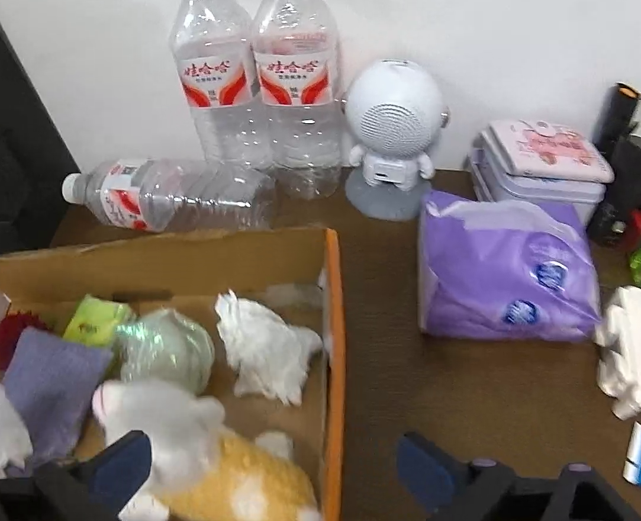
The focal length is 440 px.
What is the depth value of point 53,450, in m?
Its depth is about 0.245 meters.
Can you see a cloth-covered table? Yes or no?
no
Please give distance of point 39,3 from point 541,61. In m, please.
My estimate is 0.444 meters.
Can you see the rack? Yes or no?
no
